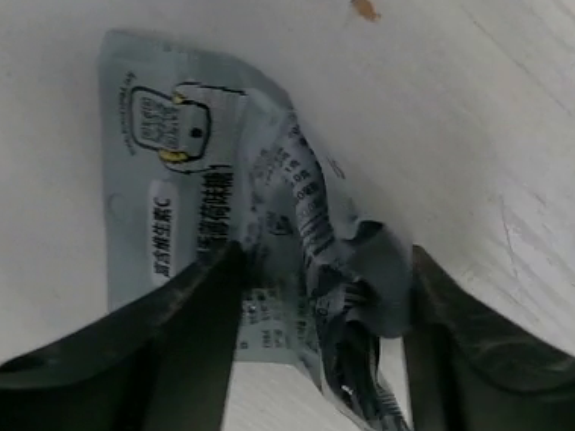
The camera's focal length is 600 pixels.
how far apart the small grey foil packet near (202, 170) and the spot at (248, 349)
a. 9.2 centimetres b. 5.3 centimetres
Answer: b
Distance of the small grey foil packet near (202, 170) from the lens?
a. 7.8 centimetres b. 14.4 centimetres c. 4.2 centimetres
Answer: b
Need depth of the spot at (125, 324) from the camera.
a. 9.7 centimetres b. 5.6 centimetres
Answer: a
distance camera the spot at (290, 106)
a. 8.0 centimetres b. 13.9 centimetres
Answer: b
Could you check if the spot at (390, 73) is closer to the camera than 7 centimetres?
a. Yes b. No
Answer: b
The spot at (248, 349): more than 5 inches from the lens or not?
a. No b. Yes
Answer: b
